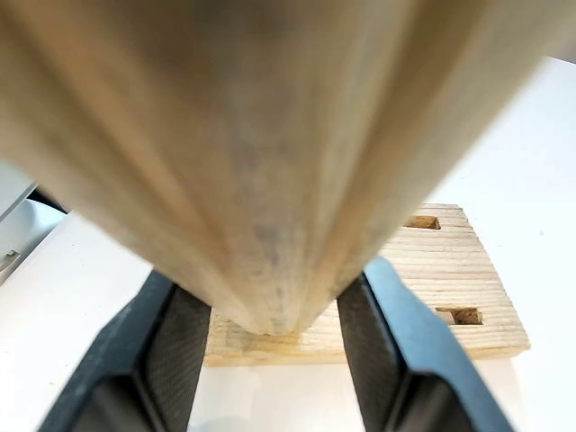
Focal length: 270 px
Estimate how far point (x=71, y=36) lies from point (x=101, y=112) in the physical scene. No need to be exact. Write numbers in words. One centimetre
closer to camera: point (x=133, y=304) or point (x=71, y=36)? Point (x=71, y=36)
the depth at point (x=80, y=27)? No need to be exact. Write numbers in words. Four centimetres
